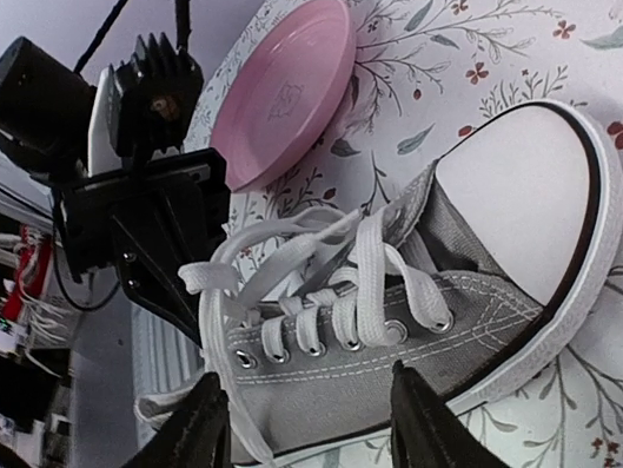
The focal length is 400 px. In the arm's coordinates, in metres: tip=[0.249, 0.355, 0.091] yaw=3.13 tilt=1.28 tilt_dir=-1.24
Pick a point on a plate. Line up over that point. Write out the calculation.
Plate: pixel (285, 92)
Spot straight below the gripper: (464, 398)
Gap right in the image: about -0.105 m
Gap up in the image: about 0.276 m
Image right, in the arm's axes = (cos(yaw), sin(yaw)) = (cos(3.13), sin(3.13)) = (-1.000, 0.012)
Image up, in the arm's axes = (-sin(yaw), cos(yaw)) = (-0.012, -1.000)
Move = gap right * image right + gap up * image up = -0.105 * (-1.000, 0.012) + 0.276 * (-0.012, -1.000) = (0.102, -0.277) m
New position = tip + move = (0.249, 0.355) + (0.102, -0.277) = (0.351, 0.078) m
Distance to move = sqrt(0.102^2 + (-0.277)^2) = 0.295 m
Lined up before moving (within 0.02 m)? 0.295 >= 0.02, so no
